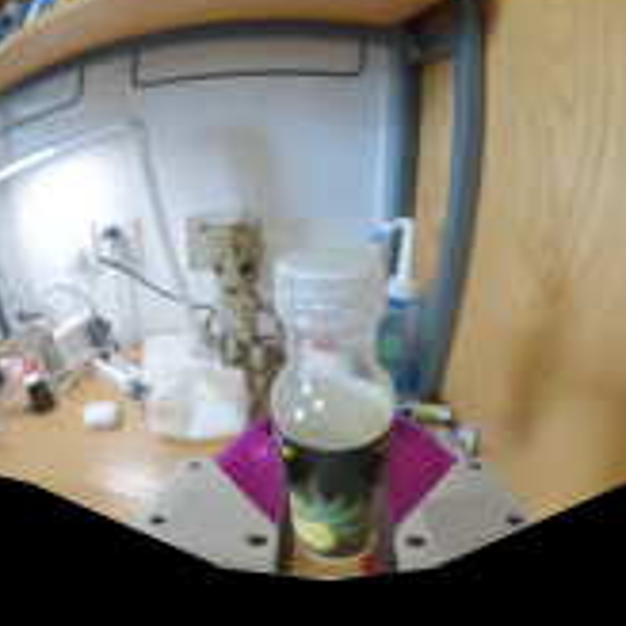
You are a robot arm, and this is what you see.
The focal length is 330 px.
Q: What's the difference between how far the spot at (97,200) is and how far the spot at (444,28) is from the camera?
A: Estimated 7.4 inches.
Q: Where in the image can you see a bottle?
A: (333,417)
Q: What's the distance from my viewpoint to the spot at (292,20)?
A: 11.2 inches, roughly.
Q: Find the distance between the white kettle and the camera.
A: I don't see a white kettle.
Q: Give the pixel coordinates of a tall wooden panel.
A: (570,196)
